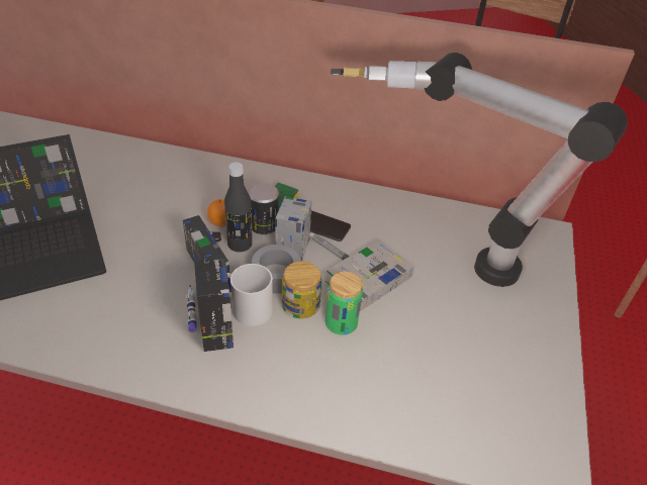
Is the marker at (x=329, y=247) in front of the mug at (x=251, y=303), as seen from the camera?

No.

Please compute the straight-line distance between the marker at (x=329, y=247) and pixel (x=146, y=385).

53 centimetres.

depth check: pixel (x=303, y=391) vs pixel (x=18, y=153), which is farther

Pixel (x=18, y=153).

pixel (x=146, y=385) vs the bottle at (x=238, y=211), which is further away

The bottle at (x=238, y=211).

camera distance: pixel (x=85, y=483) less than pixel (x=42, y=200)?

No.

